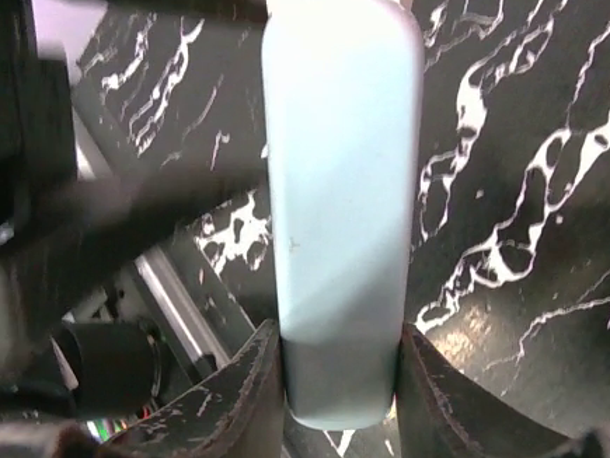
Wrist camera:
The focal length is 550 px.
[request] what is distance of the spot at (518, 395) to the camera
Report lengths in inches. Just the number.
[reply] 9.2
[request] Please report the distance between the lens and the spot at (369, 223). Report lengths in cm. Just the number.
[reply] 10.8
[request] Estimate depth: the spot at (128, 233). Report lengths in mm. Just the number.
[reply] 145
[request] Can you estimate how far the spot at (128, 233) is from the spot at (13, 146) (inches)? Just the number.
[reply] 1.3
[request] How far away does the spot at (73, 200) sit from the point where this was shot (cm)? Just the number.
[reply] 15.1
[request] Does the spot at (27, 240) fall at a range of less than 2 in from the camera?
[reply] nope
